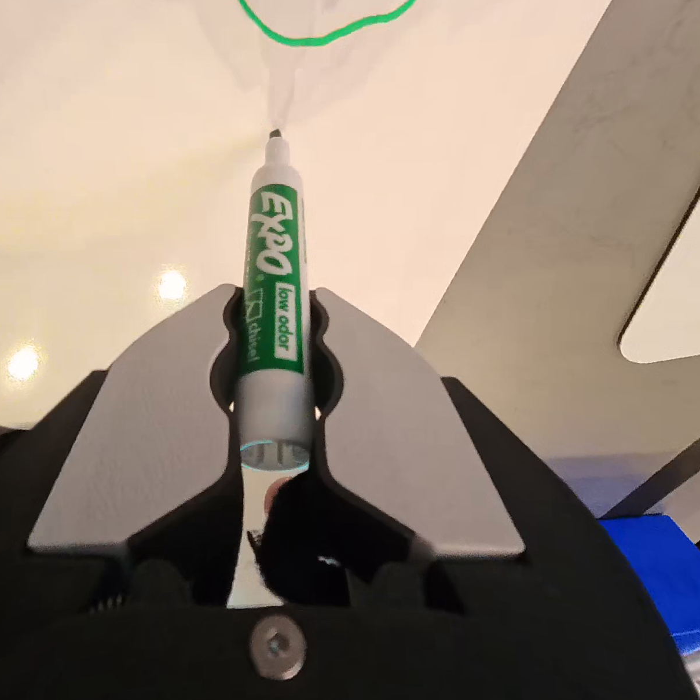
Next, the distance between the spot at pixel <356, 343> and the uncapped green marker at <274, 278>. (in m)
Straight line: 0.027m.
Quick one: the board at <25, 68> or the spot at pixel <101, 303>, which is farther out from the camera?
That would be the spot at pixel <101, 303>.
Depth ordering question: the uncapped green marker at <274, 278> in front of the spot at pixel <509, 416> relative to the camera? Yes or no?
yes
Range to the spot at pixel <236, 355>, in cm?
It's roughly 10.5cm from the lens.
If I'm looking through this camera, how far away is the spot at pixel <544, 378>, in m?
0.321m, roughly.
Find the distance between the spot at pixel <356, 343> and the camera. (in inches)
Around 4.1in.
